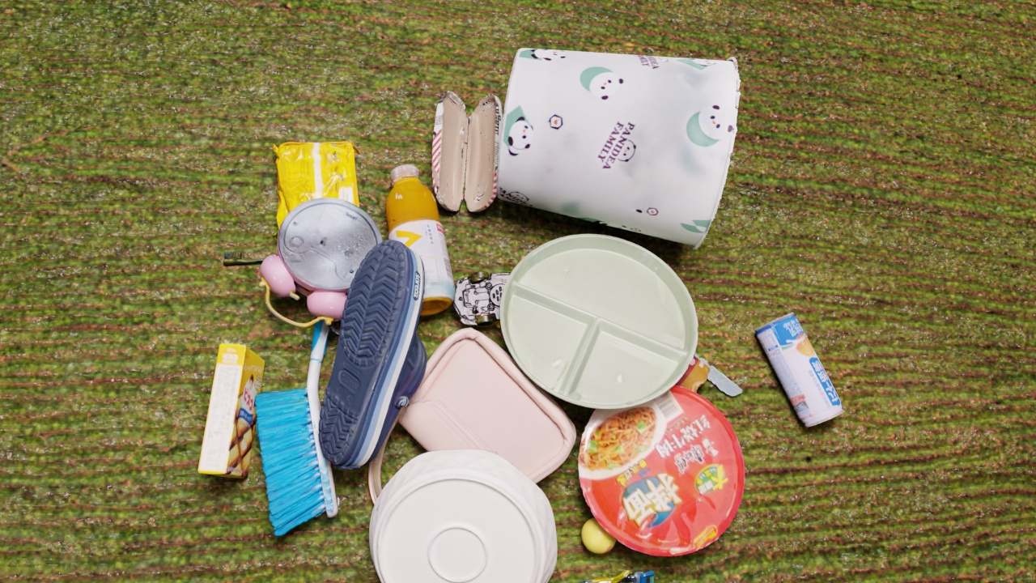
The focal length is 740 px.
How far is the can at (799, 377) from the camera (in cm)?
92.0
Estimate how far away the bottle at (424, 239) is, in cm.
90.7
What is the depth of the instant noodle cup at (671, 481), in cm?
86.4
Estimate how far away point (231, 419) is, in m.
0.811
